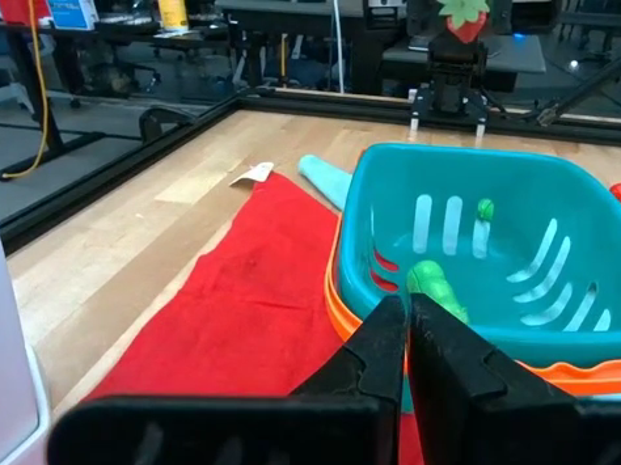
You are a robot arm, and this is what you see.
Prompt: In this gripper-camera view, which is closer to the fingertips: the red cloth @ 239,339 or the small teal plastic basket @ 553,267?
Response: the red cloth

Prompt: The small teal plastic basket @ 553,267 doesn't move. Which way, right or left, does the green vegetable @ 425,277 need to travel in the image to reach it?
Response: right

